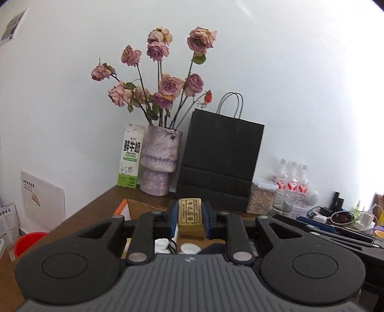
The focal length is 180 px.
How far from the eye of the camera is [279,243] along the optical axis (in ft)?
0.211

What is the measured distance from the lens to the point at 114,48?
662 mm

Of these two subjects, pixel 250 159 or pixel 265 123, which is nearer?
pixel 250 159

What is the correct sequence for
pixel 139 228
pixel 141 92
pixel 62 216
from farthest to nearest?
pixel 62 216 > pixel 141 92 > pixel 139 228

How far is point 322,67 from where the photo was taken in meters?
0.645

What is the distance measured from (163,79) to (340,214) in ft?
3.369

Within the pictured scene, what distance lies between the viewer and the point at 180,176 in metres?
0.615

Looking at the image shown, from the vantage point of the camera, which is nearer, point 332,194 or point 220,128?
point 220,128

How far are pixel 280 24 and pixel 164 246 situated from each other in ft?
3.359

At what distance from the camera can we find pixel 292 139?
0.700 m

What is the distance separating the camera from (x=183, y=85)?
0.513 metres

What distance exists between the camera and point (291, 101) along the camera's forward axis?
67.9 cm

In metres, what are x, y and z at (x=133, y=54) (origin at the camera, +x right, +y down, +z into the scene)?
(-0.182, -0.334, 0.473)

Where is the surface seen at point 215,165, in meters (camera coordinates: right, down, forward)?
(0.084, 0.017, 0.612)

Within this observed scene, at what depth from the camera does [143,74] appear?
677 millimetres

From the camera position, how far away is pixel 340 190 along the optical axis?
2.374 ft

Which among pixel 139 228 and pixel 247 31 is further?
pixel 247 31

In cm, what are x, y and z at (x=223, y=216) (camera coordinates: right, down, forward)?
(1.9, 3.3, 10.1)

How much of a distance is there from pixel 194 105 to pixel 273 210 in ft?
1.652

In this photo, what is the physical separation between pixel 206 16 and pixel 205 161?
669mm

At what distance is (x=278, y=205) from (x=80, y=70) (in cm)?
106.8

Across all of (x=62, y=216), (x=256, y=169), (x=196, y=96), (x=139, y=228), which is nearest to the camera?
(x=139, y=228)

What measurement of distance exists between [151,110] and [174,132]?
0.376 feet
